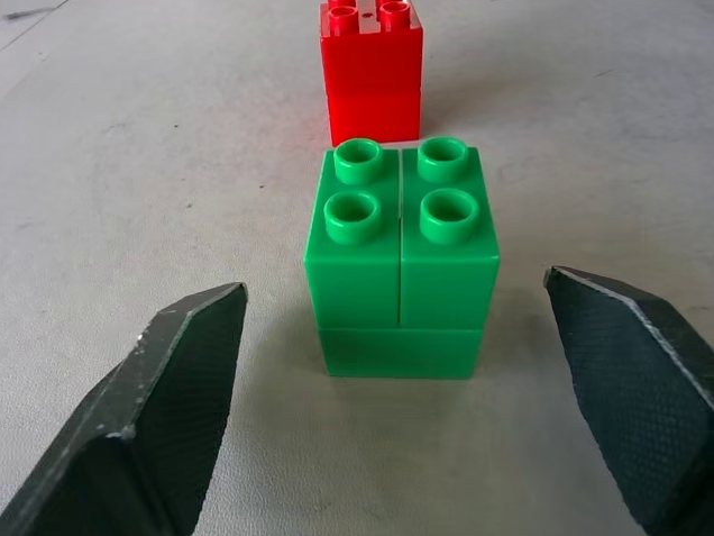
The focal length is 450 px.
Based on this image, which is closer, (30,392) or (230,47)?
(30,392)

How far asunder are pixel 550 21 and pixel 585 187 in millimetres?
125

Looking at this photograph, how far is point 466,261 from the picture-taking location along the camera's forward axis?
71 millimetres

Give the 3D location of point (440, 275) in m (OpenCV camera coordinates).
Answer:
(0.014, 0.001, 0.074)

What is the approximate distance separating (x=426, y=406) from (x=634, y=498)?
0.122ft

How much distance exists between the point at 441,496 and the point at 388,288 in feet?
0.124

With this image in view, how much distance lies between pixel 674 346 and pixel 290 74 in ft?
0.564

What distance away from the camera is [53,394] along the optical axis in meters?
0.096

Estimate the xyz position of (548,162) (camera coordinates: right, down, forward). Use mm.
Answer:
(59, -32, 136)

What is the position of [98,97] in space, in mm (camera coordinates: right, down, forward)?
(-109, -72, 185)

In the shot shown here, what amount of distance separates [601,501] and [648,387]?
0.96 inches

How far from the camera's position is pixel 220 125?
16.4cm

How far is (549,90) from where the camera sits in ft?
0.542

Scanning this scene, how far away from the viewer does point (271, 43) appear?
0.209 m

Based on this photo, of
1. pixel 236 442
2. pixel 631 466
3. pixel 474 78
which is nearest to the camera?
pixel 631 466

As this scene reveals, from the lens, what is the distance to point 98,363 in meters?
0.101

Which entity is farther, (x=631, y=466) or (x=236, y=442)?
(x=236, y=442)

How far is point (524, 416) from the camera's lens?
0.280ft

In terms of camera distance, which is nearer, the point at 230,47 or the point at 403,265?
the point at 403,265

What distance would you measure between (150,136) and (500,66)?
0.455 ft

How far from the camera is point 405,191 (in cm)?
8.3

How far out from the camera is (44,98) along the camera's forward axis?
189 mm

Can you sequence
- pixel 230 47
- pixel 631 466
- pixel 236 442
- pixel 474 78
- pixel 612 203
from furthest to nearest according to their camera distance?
pixel 230 47 → pixel 474 78 → pixel 612 203 → pixel 236 442 → pixel 631 466
